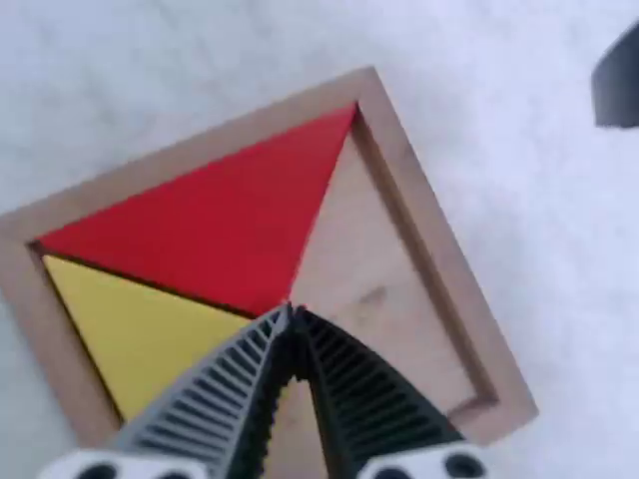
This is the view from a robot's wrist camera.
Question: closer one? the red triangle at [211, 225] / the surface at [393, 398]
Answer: the surface at [393, 398]

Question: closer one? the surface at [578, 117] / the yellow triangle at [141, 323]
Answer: the yellow triangle at [141, 323]

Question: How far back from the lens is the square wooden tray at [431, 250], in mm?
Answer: 130 mm

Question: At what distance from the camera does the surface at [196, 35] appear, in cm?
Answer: 13.3 cm

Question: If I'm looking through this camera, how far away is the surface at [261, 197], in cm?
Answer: 12.3 cm

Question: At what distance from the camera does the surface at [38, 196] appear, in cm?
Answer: 12.4 cm

